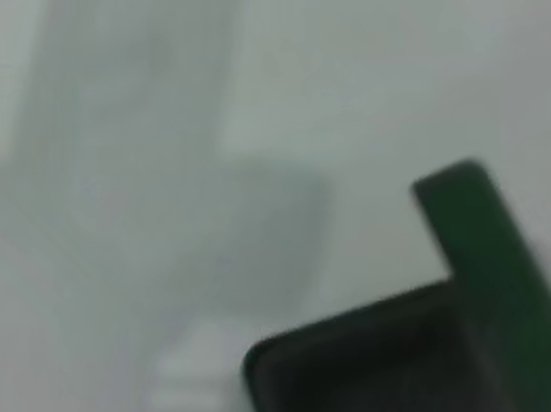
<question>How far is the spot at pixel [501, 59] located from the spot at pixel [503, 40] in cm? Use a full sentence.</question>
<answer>Measured point to point, the spot at pixel [501, 59] and the spot at pixel [503, 40] are 0.7 centimeters apart.</answer>
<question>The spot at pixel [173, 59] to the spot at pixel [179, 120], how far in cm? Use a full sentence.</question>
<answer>distance from the spot at pixel [173, 59] to the spot at pixel [179, 120] is roughly 2.3 centimeters</answer>
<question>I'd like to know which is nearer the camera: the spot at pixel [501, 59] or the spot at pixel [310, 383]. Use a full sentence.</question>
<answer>Comparing how far the spot at pixel [501, 59] and the spot at pixel [310, 383] are from the camera, the nearer is the spot at pixel [310, 383].</answer>
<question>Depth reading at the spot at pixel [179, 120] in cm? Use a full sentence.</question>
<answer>In camera coordinates, the spot at pixel [179, 120] has a depth of 37.9 centimeters.</answer>
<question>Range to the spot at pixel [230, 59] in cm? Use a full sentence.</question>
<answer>The photo places the spot at pixel [230, 59] at a depth of 38.9 centimeters.</answer>
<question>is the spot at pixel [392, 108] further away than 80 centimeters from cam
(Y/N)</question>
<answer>N</answer>
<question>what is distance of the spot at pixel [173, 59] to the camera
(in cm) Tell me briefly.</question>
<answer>The depth of the spot at pixel [173, 59] is 39.0 centimeters.</answer>
